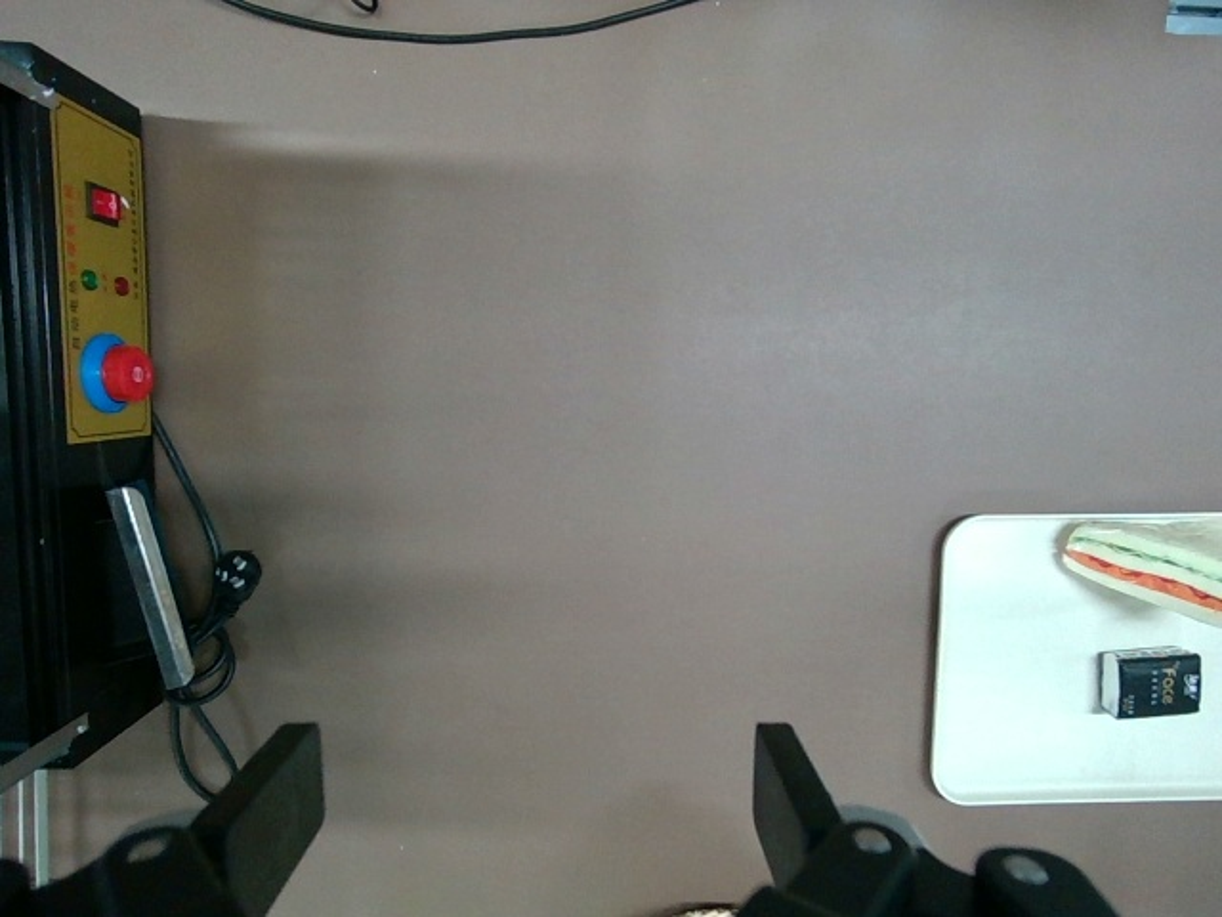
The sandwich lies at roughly 528 mm from the camera.
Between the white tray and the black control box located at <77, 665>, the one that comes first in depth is the black control box.
